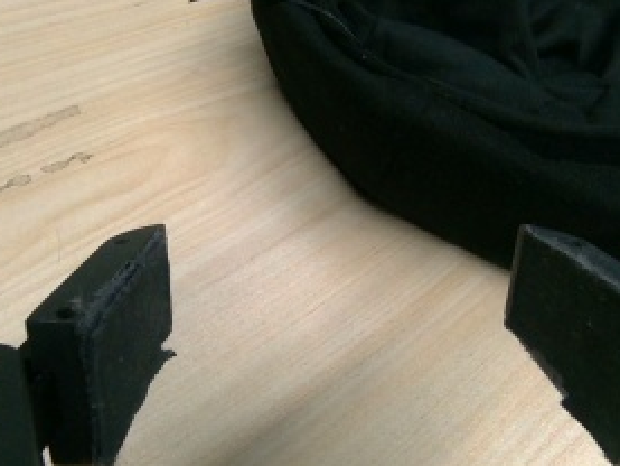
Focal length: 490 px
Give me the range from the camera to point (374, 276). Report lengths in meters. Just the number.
0.185

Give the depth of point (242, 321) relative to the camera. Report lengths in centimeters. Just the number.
16.7

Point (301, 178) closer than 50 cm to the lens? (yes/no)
yes

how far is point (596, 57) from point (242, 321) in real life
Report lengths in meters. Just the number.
0.226

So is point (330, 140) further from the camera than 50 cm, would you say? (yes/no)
no

